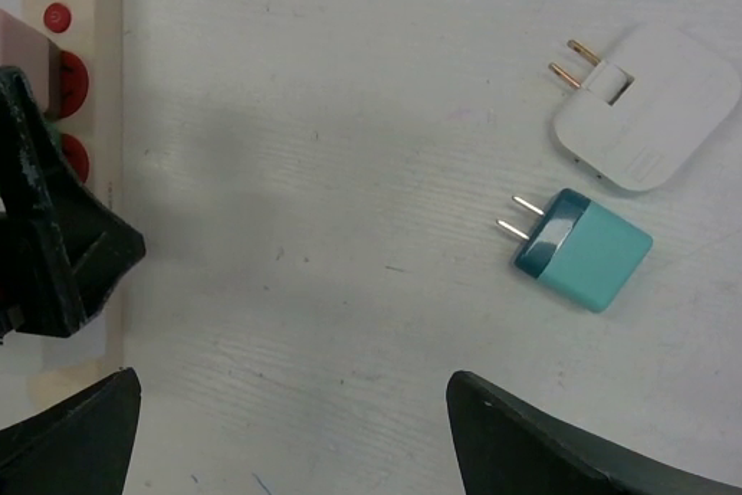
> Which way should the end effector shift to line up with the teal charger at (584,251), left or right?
right
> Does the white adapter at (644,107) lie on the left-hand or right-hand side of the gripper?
right
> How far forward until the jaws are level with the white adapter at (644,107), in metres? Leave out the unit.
0.14
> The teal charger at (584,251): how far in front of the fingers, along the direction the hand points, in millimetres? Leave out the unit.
97
